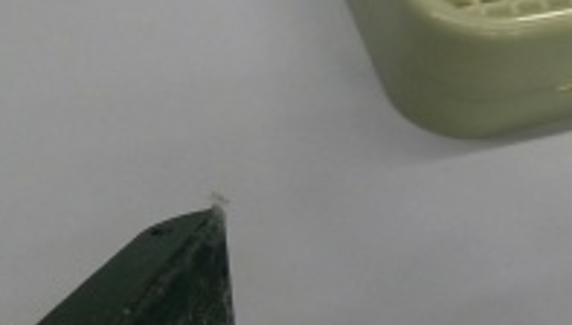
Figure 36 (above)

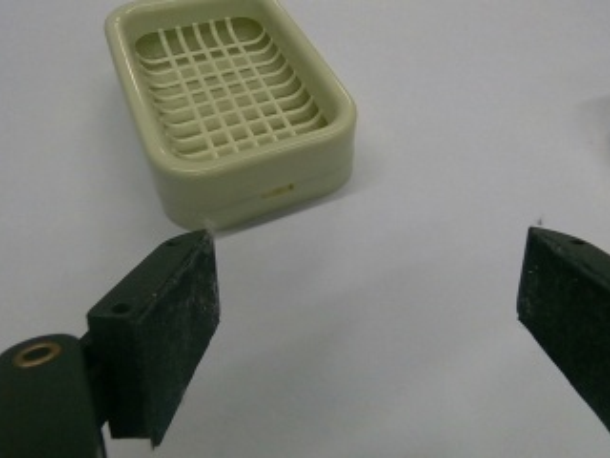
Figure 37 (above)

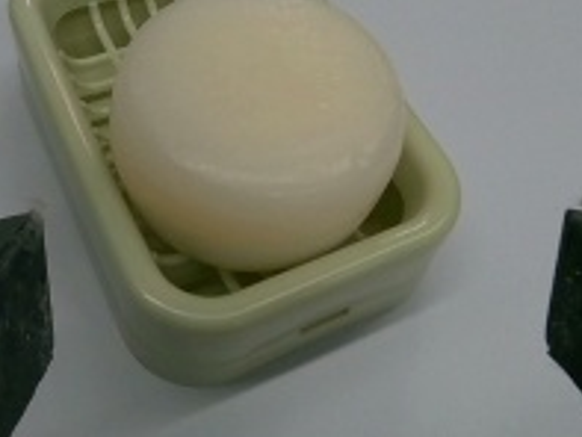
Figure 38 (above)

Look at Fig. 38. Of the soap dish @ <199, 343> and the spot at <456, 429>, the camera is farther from the spot at <456, 429>.
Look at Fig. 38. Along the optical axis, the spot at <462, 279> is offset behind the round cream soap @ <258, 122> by 5cm.
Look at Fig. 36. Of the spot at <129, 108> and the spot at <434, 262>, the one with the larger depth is the spot at <129, 108>.
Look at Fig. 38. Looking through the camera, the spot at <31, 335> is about 9cm away.
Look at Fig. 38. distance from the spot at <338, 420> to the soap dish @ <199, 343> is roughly 4cm
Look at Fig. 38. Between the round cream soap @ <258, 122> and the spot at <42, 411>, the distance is 8cm.
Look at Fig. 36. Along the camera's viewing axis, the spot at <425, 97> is 15cm out.
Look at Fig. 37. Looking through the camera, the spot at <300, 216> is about 18cm away.
